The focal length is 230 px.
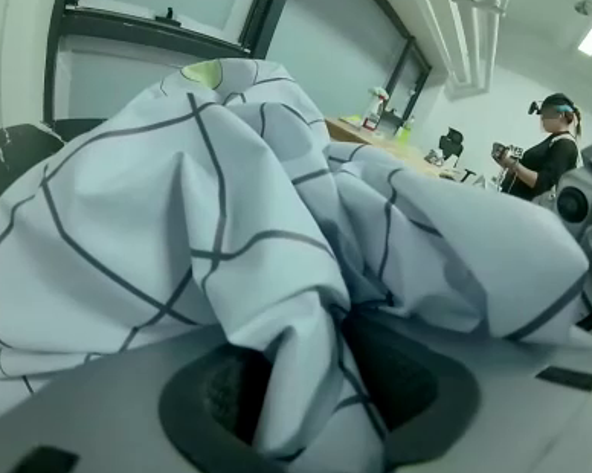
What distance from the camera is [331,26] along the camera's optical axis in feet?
3.661

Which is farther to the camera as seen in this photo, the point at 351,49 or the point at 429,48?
the point at 429,48

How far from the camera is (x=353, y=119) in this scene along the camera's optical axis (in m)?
1.268

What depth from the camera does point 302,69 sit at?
4.080ft

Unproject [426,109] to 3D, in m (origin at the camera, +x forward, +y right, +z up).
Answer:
(2.547, 1.798, 1.712)

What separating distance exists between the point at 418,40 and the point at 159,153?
112.73 inches

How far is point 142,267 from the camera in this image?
93 mm

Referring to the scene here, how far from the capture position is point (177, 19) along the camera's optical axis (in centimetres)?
67.3

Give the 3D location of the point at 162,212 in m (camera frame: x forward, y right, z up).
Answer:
(0.096, -0.059, 0.009)

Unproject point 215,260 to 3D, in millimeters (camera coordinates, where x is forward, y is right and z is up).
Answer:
(90, -31, -10)

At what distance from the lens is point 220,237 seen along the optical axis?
0.091m

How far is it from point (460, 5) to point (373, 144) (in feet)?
5.516

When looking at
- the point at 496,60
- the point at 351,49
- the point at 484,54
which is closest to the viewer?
the point at 351,49

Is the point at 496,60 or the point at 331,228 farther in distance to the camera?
the point at 496,60

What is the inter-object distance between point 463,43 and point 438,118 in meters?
1.418

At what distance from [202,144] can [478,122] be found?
14.234 ft

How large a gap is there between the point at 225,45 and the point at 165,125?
3.826 ft

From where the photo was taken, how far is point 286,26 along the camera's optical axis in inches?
37.65

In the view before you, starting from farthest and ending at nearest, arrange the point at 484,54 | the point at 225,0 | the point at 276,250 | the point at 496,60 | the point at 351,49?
the point at 496,60 > the point at 484,54 > the point at 351,49 > the point at 225,0 > the point at 276,250

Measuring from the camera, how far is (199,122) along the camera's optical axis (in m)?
0.097

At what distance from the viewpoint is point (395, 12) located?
129.8 cm

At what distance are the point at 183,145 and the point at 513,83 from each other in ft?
15.287

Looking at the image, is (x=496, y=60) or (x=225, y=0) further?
(x=496, y=60)
